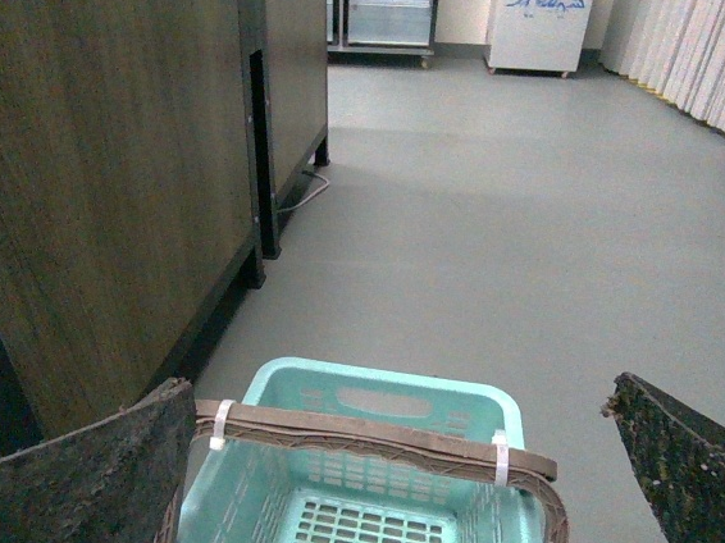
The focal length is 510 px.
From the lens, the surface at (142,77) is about 581 millimetres away.
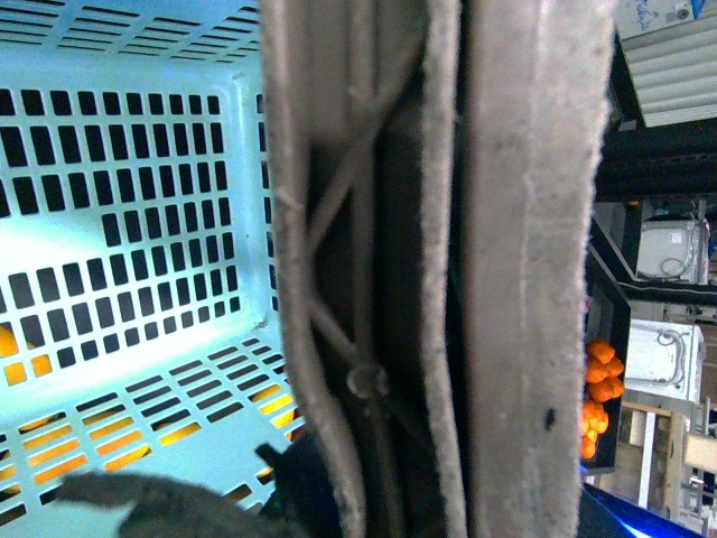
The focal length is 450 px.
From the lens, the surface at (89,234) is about 286 millimetres away.
